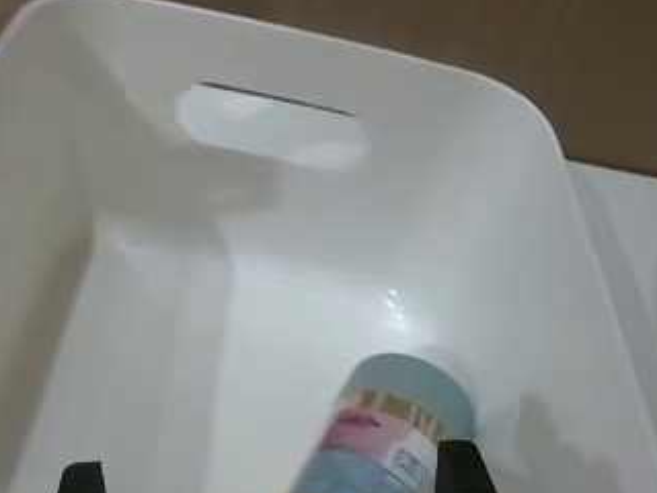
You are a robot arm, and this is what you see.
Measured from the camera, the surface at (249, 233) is 14.5 inches away.
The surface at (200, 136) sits 13.2 inches from the camera.
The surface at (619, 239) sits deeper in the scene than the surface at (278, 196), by 4.4 inches.
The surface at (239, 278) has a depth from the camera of 14.5 inches.
